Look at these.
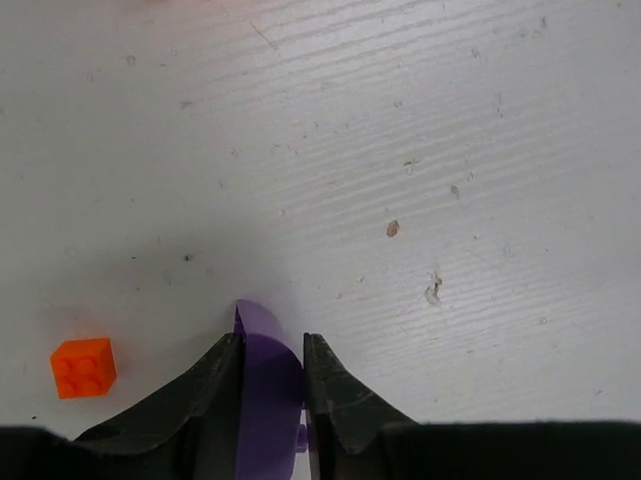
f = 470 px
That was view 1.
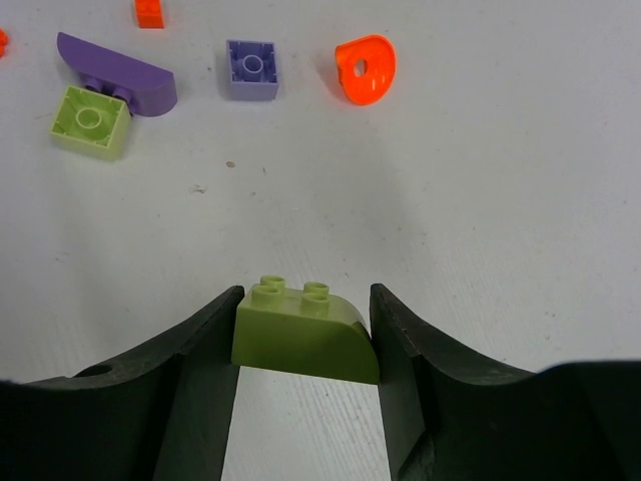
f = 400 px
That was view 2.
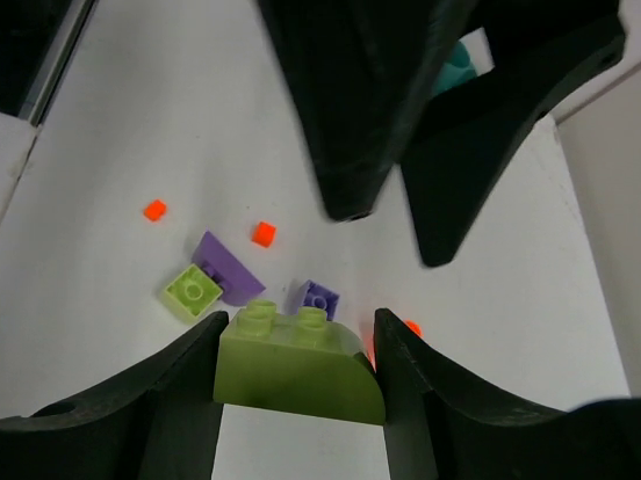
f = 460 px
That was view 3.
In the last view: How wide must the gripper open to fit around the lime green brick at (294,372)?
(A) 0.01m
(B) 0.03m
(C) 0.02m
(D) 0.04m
(D)

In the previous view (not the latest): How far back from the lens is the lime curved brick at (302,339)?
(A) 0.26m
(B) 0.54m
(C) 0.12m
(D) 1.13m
(C)

